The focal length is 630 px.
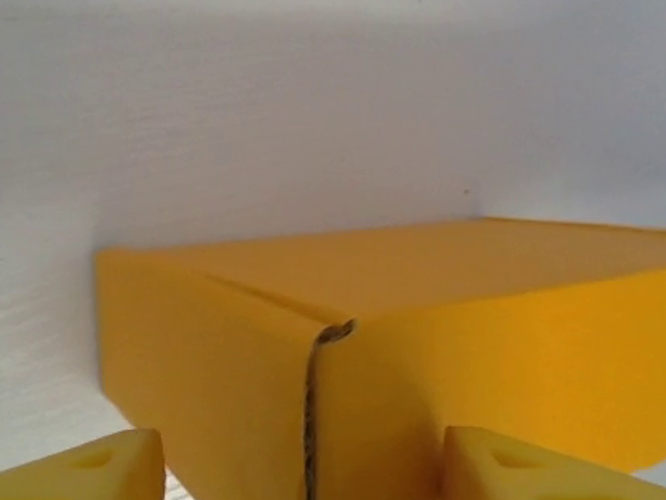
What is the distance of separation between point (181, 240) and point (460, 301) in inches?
3.86

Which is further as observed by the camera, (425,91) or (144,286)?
(425,91)

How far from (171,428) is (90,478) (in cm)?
5.0

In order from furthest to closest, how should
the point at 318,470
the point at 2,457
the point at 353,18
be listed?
1. the point at 353,18
2. the point at 2,457
3. the point at 318,470

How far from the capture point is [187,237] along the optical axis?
178 mm

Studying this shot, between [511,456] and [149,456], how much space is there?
4.8 centimetres

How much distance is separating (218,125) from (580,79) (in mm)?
181

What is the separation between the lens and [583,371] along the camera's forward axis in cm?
12.5

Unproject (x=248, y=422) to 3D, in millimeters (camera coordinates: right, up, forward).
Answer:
(-13, -27, 97)

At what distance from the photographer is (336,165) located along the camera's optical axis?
20.8cm

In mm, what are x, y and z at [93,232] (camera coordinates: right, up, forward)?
(-64, 5, 161)

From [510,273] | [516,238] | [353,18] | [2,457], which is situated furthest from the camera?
[353,18]

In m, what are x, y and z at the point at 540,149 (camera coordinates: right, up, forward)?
(0.087, 0.043, 0.271)

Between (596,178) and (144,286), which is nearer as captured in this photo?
(144,286)

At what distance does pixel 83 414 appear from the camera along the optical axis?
0.535 ft

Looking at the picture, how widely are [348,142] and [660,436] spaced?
121 mm

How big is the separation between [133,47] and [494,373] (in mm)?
124

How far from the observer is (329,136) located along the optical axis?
20.5cm

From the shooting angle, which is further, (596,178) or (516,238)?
(596,178)

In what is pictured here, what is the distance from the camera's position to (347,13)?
206 millimetres

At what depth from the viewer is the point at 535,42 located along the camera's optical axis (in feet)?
0.869

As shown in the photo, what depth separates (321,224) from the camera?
205mm

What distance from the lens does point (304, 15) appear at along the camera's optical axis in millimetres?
196
